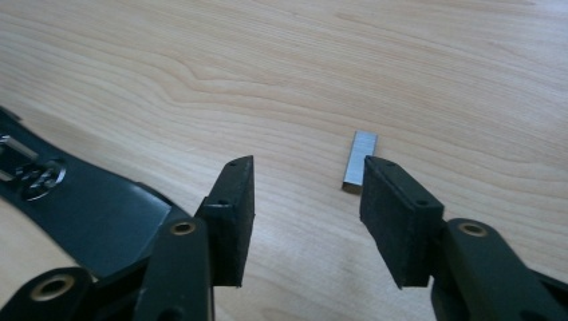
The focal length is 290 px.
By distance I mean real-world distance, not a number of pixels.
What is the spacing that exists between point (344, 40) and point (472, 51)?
90 millimetres

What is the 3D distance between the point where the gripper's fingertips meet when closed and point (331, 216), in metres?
0.049

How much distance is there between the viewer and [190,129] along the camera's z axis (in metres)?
0.194

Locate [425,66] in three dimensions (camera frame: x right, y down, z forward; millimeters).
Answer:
(99, -66, 201)

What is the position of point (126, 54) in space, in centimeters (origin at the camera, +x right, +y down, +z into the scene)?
(-13.1, -9.0, 24.3)

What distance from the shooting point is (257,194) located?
0.165 m

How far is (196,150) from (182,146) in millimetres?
10

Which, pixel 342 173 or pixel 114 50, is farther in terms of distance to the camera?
pixel 114 50

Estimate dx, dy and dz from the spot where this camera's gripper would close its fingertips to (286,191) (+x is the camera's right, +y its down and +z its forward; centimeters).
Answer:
(-0.7, 0.9, 5.1)

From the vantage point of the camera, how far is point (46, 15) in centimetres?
28.6

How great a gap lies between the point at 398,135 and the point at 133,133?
0.569ft

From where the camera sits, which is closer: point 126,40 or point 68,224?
point 68,224

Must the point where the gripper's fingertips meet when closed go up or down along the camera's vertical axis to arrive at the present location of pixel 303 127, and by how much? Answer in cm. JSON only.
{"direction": "up", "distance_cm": 2.9}

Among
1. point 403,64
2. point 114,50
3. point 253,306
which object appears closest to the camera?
point 253,306

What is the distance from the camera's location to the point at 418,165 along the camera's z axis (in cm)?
16.4

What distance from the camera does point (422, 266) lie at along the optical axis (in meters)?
0.074

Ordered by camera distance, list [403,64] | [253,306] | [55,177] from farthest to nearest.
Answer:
[403,64] → [55,177] → [253,306]

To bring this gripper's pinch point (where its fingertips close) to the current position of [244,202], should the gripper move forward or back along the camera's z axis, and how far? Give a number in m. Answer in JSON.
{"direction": "back", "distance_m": 0.030}

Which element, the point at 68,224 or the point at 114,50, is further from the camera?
the point at 114,50

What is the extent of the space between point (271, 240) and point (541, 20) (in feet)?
0.825

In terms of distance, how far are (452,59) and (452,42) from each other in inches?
0.74

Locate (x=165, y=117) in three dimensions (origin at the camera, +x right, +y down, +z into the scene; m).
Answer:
(-0.082, -0.031, 0.202)

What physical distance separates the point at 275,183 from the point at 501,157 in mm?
127

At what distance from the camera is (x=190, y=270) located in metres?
0.055

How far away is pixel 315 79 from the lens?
0.205 meters

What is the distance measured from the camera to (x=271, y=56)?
0.730 ft

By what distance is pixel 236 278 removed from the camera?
76 mm
